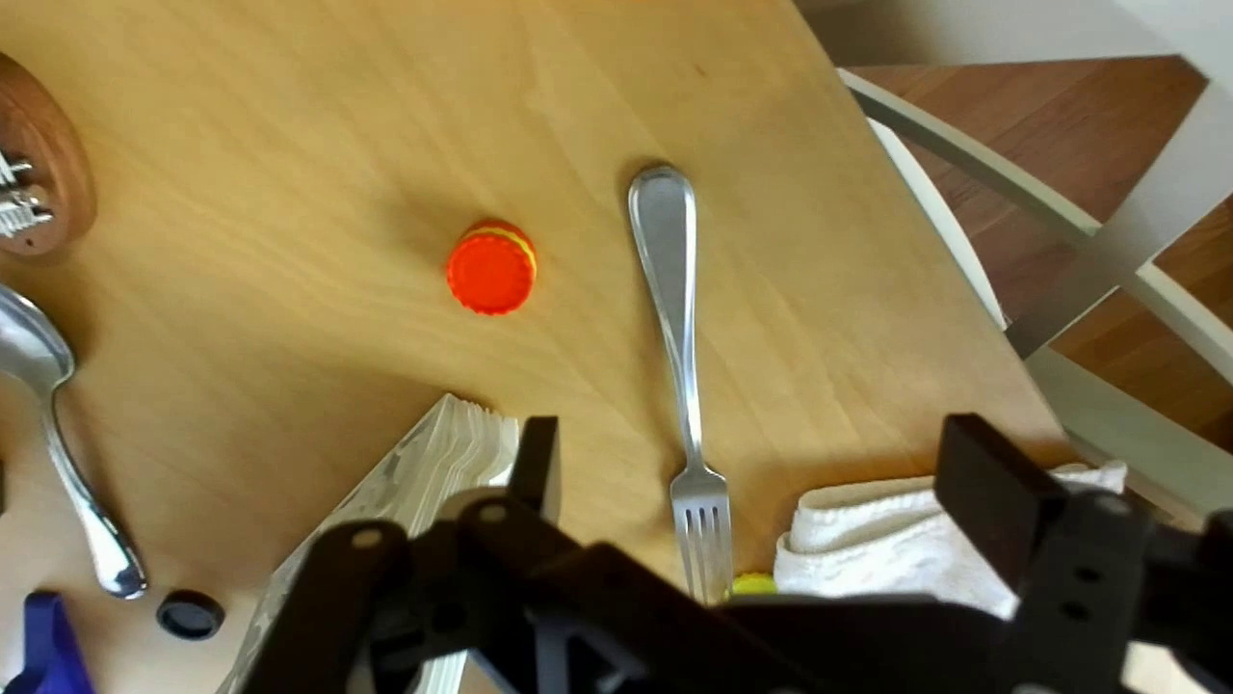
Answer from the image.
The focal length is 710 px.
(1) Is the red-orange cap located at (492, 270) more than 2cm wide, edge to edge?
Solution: Yes
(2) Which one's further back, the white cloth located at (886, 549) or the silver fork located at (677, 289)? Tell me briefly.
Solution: The white cloth, it's more distant.
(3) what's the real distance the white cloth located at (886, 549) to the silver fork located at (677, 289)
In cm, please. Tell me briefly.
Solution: It comes to 15.6cm.
